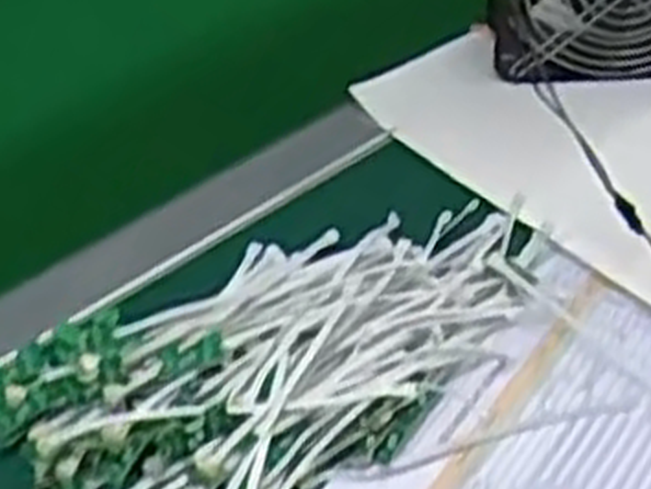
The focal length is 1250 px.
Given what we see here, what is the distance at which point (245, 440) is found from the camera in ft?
1.781

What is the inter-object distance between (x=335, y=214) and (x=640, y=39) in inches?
8.06

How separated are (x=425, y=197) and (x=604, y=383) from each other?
0.157m

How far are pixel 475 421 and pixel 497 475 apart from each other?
2.6 cm

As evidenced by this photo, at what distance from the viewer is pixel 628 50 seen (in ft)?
2.331

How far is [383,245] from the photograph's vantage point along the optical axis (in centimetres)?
63.0

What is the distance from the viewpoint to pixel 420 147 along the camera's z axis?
0.703 metres

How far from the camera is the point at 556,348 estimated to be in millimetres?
595

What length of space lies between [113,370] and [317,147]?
0.678ft

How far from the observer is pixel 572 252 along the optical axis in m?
0.630

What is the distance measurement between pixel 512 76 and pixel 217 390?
283mm

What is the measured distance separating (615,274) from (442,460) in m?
0.142

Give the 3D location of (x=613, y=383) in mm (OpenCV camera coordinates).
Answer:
(134, 65, 578)

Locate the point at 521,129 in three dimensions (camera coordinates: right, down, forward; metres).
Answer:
(0.111, -0.065, 0.703)

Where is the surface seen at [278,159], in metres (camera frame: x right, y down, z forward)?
(-0.027, -0.050, 0.736)

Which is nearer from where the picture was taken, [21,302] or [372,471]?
[372,471]

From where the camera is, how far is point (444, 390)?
57.2 cm

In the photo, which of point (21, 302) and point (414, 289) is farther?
point (21, 302)

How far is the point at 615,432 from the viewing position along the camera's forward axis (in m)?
0.562

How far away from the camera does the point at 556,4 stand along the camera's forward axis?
697 millimetres
